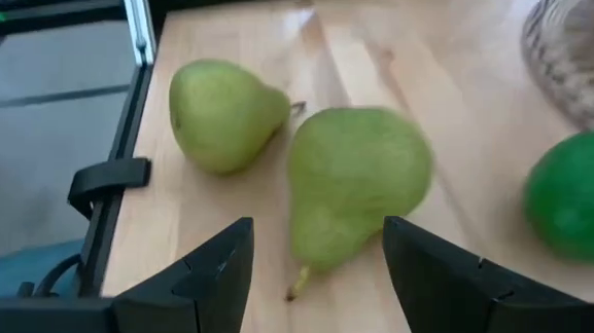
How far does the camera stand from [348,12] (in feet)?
1.257

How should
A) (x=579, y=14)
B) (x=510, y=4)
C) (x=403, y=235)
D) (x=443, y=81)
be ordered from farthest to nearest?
(x=510, y=4), (x=579, y=14), (x=443, y=81), (x=403, y=235)

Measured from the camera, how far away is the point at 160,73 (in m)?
0.332

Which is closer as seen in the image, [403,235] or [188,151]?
[403,235]

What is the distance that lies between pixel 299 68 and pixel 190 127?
0.504ft

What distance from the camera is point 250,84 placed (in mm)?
213

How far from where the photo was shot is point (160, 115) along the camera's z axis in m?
0.292

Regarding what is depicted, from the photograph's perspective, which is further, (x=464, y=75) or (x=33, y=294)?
(x=464, y=75)

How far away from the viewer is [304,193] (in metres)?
0.179

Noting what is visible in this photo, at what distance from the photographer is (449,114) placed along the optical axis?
272 mm

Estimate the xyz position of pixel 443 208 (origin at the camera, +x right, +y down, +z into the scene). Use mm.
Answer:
(95, 27, 218)

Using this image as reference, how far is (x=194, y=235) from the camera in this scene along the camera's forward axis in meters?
0.214

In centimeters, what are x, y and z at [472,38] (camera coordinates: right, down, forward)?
(17.4, -12.8, 33.8)

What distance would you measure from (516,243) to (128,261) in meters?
0.238

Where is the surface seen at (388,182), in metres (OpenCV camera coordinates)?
(0.044, 0.008, 0.163)

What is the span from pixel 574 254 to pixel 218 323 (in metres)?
0.191

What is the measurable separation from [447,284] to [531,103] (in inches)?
10.64

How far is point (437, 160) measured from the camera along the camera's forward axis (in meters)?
0.243

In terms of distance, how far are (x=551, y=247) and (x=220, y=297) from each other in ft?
0.629

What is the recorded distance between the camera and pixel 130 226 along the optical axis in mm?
221

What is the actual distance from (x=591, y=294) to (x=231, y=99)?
0.226 m

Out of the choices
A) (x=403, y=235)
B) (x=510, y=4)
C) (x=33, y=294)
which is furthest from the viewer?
(x=510, y=4)

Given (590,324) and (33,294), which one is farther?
(33,294)
